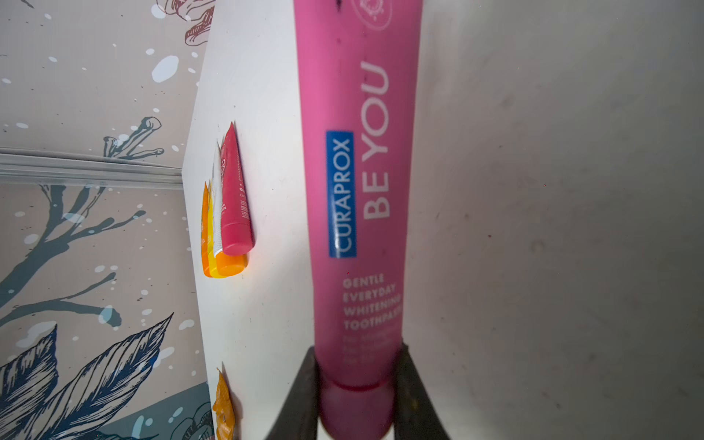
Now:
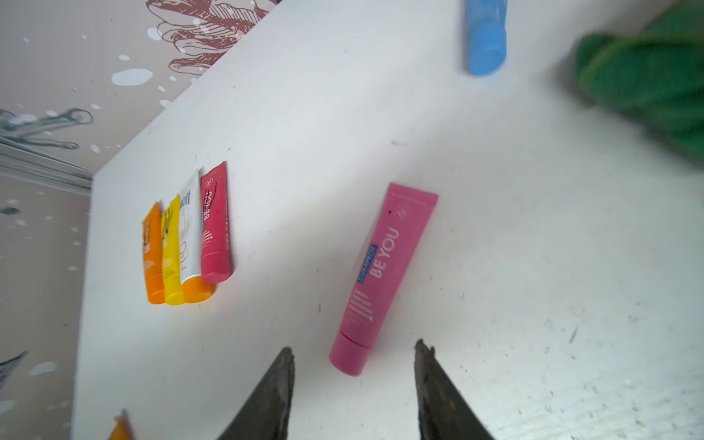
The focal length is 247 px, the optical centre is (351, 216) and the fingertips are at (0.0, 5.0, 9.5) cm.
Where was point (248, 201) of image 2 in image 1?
[254, 158]
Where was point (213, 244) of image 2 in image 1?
[227, 215]
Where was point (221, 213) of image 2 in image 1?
[234, 179]
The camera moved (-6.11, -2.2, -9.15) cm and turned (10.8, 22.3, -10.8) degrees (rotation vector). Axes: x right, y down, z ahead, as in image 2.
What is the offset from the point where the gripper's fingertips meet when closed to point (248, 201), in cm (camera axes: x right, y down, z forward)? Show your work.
In image 1: (254, 158)
Lens distortion: small
Corrected for the turn = (254, 158) rotated by (-10.8, -22.3, 10.8) degrees = (135, 166)
Parallax in x = 135 − 248 = -113 px
Pixels from centre = 135 − 351 = -216 px
Depth = (focal length × move right − pixels from centre × move ahead) ÷ parallax = (247 × (-6.11) − (-216) × (-9.15)) ÷ (-113) = (-1509.17 − 1976.4) ÷ (-113) = -3485.57 ÷ (-113) = 30.8 cm
Right of the camera ≈ -12.8 cm
Down from the camera ≈ -1.7 cm
From the fingertips = (right, down, depth) − fingertips = (-12.8, -1.7, 30.8) − (0.0, 5.0, 9.5) = (-12.8, -6.7, 21.3) cm
Between the fingers? no
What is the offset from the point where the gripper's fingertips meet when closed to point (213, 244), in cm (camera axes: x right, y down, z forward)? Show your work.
In image 1: (227, 215)
Lens distortion: small
Corrected for the turn = (227, 215) rotated by (-10.8, -22.3, 10.8) degrees = (64, 227)
Parallax in x = 64 − 213 = -149 px
Pixels from centre = 64 − 351 = -287 px
Depth = (focal length × move right − pixels from centre × move ahead) ÷ parallax = (247 × (-6.11) − (-287) × (-9.15)) ÷ (-149) = (-1509.17 − 2626.05) ÷ (-149) = -4135.22 ÷ (-149) = 27.8 cm
Right of the camera ≈ -15.5 cm
Down from the camera ≈ 3.0 cm
From the fingertips = (right, down, depth) − fingertips = (-15.5, 3.0, 27.8) − (0.0, 5.0, 9.5) = (-15.5, -2.0, 18.3) cm
Between the fingers? no
